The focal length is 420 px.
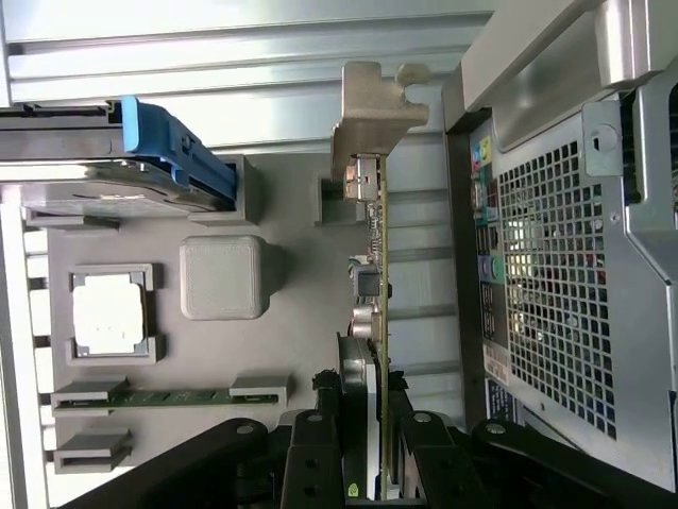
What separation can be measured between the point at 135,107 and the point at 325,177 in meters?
0.13

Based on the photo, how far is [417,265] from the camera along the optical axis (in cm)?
28.8

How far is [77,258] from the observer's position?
0.907ft

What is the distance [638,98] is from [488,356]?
0.17 meters

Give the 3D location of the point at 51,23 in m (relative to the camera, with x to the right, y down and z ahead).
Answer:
(-0.196, -0.158, 0.284)

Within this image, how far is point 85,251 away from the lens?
27.7 centimetres

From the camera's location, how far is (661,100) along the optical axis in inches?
5.35

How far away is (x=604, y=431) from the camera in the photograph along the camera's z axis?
15.4 cm

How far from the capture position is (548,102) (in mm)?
179

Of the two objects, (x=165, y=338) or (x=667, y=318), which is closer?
(x=667, y=318)

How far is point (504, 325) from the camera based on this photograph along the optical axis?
239mm

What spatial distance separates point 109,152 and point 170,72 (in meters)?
0.19

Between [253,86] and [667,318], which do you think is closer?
[667,318]

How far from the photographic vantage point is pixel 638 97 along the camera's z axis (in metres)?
0.14

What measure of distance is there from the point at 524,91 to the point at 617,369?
140 mm

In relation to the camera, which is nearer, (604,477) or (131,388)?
(604,477)

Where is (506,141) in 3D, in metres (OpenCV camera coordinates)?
(0.089, -0.060, 0.223)
